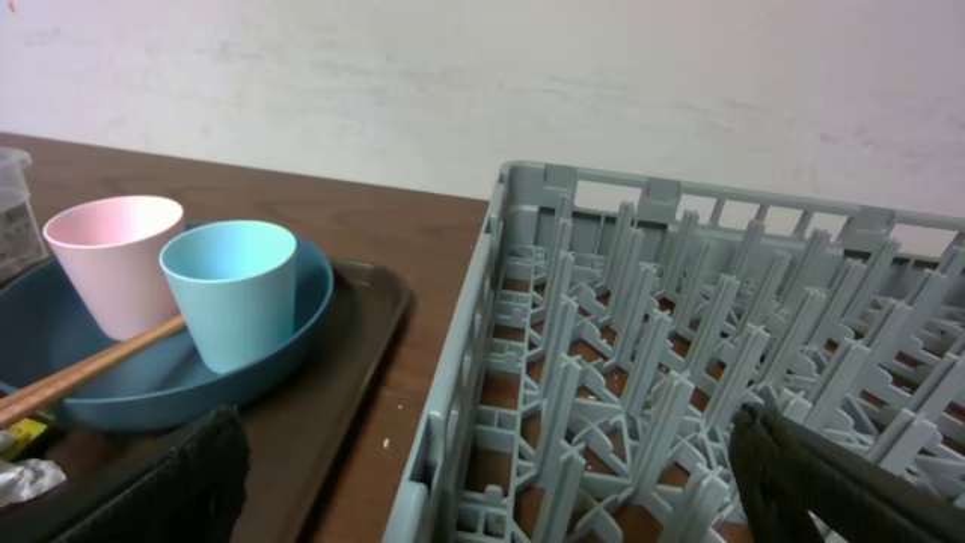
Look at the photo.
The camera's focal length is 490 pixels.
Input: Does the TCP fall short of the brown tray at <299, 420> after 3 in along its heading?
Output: yes
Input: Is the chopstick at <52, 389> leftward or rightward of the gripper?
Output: left
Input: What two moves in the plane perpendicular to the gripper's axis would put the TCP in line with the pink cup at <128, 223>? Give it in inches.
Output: 9.7 in to the left and 1.6 in down
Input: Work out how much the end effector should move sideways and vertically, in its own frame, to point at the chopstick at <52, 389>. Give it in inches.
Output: 8.0 in to the left and 3.0 in down
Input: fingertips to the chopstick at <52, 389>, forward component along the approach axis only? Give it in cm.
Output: 11.3 cm
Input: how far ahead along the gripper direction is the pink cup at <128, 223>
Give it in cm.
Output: 25.0 cm
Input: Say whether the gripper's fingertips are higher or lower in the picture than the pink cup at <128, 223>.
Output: lower
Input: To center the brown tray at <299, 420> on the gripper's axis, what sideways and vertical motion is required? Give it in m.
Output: 0.111 m to the left and 0.139 m down
